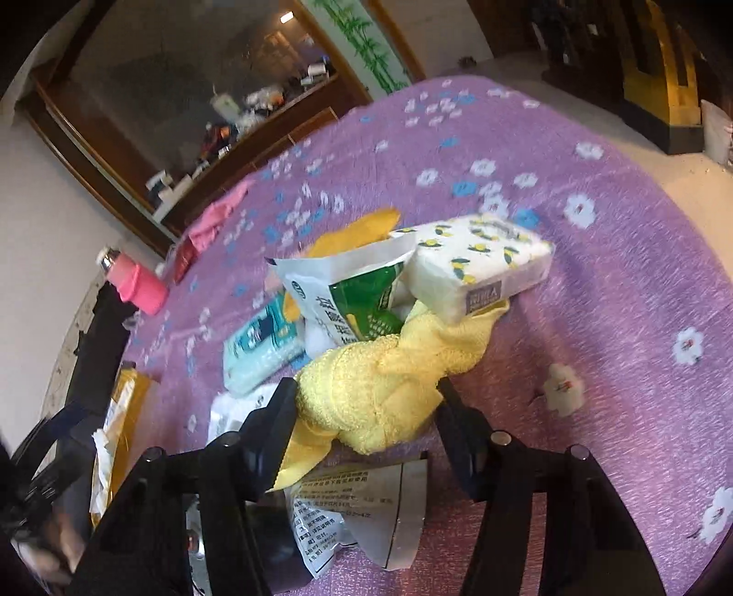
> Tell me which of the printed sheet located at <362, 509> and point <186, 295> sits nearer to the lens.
The printed sheet located at <362, 509>
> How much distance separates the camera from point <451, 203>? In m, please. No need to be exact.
0.20 m
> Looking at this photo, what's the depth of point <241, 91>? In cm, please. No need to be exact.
90 cm
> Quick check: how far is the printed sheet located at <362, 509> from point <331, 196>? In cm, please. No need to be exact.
31 cm
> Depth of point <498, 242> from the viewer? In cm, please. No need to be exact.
12 cm
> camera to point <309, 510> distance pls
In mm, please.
103 mm
